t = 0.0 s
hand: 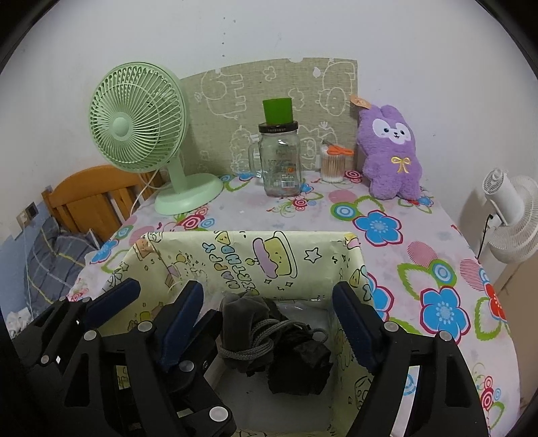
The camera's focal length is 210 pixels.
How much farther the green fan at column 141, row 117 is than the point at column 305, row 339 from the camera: 10.9 cm.
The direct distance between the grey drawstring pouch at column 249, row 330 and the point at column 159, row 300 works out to 10.5 cm.
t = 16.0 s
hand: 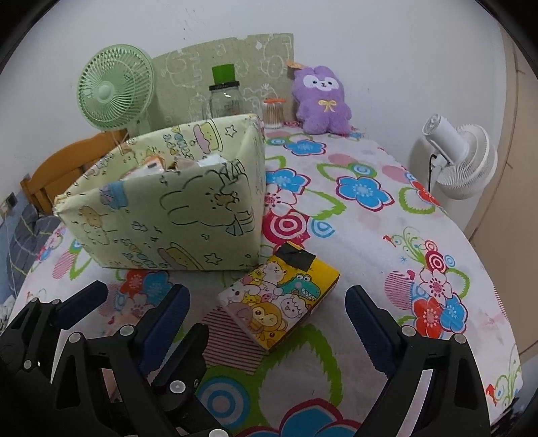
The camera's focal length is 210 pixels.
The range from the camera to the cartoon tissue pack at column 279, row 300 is 12.7 cm.
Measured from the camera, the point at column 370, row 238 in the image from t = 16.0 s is 19.0 cm away.
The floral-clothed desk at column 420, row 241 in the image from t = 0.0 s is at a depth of 25.3 cm.
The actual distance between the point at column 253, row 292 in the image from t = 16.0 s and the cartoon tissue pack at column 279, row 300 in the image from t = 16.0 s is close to 1.8 cm.
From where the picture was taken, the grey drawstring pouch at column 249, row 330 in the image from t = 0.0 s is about 14.1 cm away.
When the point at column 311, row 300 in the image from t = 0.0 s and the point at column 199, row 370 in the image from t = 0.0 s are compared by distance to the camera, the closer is the point at column 199, row 370 in the image from t = 0.0 s.
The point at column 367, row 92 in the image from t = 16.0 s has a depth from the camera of 47.7 cm.
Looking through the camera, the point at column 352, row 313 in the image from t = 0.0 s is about 8.3 cm away.
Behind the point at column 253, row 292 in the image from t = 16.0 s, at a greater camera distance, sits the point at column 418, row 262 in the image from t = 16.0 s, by 2.7 cm.
